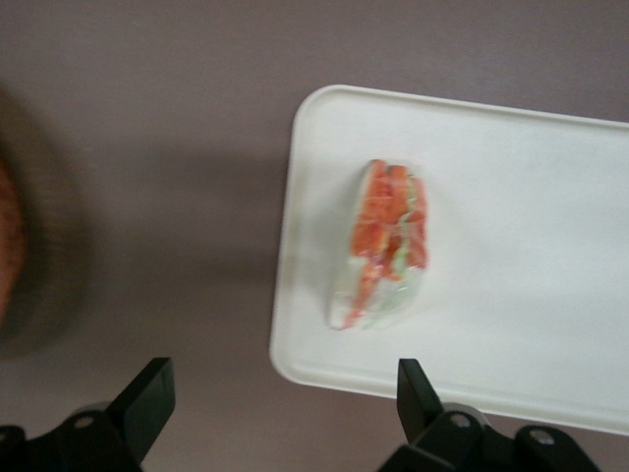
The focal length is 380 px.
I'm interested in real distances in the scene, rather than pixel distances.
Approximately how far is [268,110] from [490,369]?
0.305 meters

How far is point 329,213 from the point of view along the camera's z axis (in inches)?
12.66

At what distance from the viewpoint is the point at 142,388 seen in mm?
123

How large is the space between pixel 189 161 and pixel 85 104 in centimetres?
9.6

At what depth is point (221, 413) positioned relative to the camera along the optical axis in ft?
1.301

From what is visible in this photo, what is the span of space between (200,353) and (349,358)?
147 millimetres

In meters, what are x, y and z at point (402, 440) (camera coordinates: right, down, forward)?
(0.087, 0.204, 0.389)

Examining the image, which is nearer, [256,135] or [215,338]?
[256,135]

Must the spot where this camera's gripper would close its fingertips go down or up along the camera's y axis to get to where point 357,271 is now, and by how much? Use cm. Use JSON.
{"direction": "up", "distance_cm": 3.3}

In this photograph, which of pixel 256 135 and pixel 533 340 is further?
pixel 533 340

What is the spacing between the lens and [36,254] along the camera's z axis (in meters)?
0.355

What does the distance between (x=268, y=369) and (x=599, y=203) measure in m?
0.323

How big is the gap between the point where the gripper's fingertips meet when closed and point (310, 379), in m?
0.220

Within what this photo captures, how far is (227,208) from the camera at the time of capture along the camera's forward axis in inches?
12.98

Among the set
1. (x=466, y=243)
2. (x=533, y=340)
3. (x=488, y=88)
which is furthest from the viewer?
(x=533, y=340)

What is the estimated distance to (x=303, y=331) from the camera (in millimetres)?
357

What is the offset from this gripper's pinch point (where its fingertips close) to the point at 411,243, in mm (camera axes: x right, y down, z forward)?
(75, -51, 91)

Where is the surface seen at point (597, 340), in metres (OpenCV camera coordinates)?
(0.250, 0.089, 0.338)

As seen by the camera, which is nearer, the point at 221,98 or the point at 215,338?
the point at 221,98

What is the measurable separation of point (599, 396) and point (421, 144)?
0.291 metres

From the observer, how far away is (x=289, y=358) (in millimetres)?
365

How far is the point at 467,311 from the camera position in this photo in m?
0.339

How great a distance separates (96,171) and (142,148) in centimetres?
4.8

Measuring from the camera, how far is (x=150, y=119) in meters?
0.312

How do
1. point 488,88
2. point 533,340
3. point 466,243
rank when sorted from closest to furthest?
point 488,88 → point 466,243 → point 533,340

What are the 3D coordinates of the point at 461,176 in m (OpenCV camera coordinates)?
(0.116, -0.052, 0.305)

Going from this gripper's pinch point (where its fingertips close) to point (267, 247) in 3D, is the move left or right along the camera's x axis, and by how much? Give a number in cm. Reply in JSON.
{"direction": "left", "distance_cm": 3.1}
